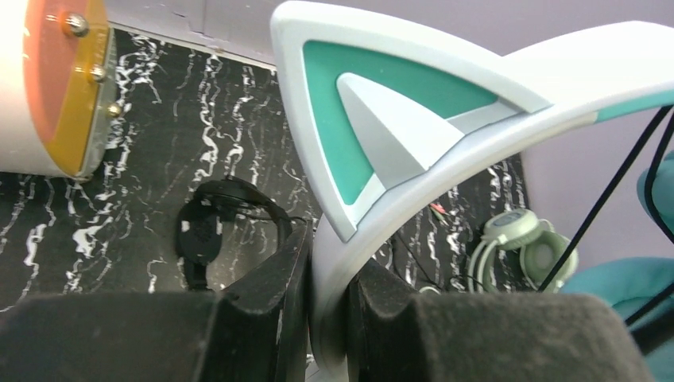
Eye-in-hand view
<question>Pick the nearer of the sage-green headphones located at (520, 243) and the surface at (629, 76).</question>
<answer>the surface at (629, 76)</answer>
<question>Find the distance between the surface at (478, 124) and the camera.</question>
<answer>72 mm</answer>
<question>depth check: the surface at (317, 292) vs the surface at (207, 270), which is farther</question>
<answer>the surface at (207, 270)</answer>
